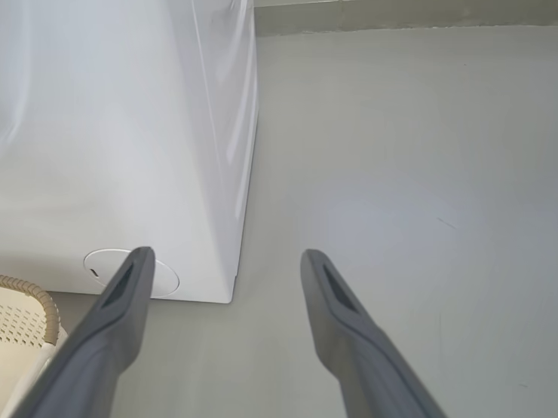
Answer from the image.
What's the camera depth reading for point (105, 20) in inches? Roughly is fine. Tell me briefly.
Answer: The distance between the lens and point (105, 20) is 7 inches.
What's the camera depth reading for point (105, 218) in inches? Roughly is fine. Tell me briefly.
Answer: The distance between the lens and point (105, 218) is 12 inches.
What's the camera depth reading for point (279, 392) in inches? Roughly is fine. Tell me briefly.
Answer: The distance between the lens and point (279, 392) is 15 inches.
